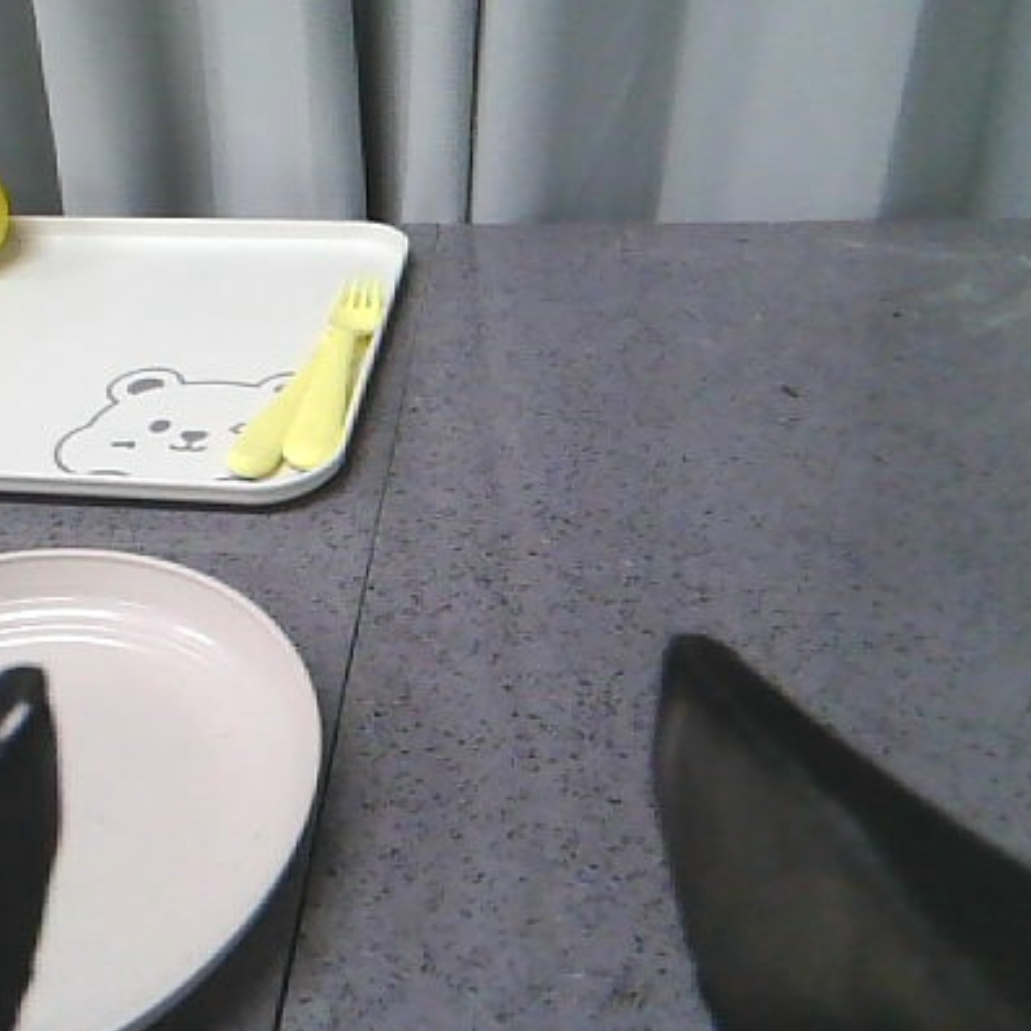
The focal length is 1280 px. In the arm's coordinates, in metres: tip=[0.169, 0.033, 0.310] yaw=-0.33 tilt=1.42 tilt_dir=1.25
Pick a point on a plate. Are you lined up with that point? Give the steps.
Plate: at (177, 686)
Where the gripper would land, going straight down: below the picture
Error right in the picture ≈ -0.079 m
Error up in the picture ≈ 0.229 m
Picture right, in the arm's axes = (cos(yaw), sin(yaw)) = (cos(-0.33), sin(-0.33)) = (0.946, -0.324)
Picture up, in the arm's axes = (-sin(yaw), cos(yaw)) = (0.324, 0.946)
Move = error right * picture right + error up * picture up = -0.079 * (0.946, -0.324) + 0.229 * (0.324, 0.946) = (-0.001, 0.242) m
Goal = tip + move = (0.169, 0.033) + (-0.001, 0.242) = (0.168, 0.275) m
Length of the move = sqrt((-0.001)^2 + 0.242^2) = 0.242 m
Lined up (within 0.02 m)? 0.242 >= 0.02, so no
